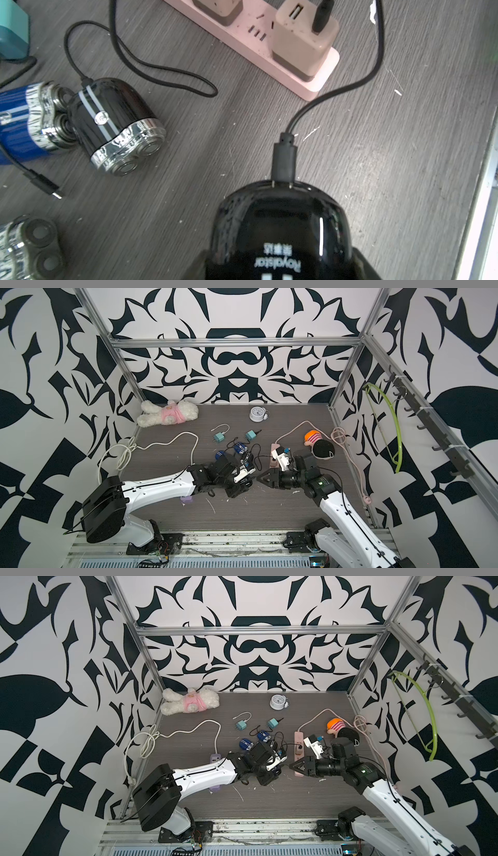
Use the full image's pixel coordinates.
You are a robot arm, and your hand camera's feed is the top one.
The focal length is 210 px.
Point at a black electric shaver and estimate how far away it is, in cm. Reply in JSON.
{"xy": [279, 238], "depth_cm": 6.7}
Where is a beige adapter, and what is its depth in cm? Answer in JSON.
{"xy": [303, 43], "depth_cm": 14.2}
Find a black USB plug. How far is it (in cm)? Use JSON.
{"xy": [322, 13], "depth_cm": 12.9}
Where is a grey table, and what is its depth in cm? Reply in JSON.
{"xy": [407, 172], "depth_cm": 19.8}
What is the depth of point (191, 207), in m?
0.181
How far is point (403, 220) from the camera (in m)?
0.189
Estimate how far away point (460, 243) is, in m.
0.187
